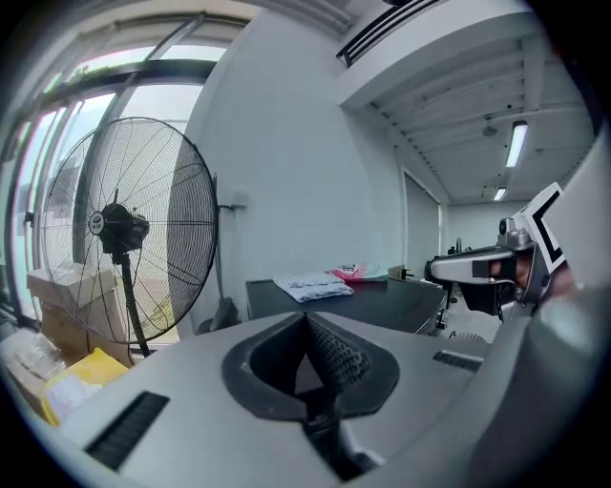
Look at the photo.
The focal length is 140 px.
**Need the farther of the spot at pixel column 234, row 301 and the spot at pixel column 347, row 239 from the camera.**
The spot at pixel column 347, row 239, I'd say.

**How far is the spot at pixel column 406, row 278 beyond the spot at pixel column 376, row 225 as seen from the camera, in centimetres?**
Close to 22 cm.

**Measure the straight-line distance from the spot at pixel column 210, row 171 to the spot at pixel column 234, row 301. Give it in centimetres.**
Close to 76 cm.

**What's the depth to the spot at pixel column 210, row 171, in centimetres?**
Somewhere near 68 cm.

**How long would a straight line from the spot at pixel column 420, row 234 to the spot at pixel column 376, row 225 be, in centimetres?**
About 201 cm.

**Could you tell me how far apart the spot at pixel column 216, row 310 and the spot at pixel column 406, row 278 really are, in centimetres?**
They're about 211 cm apart.

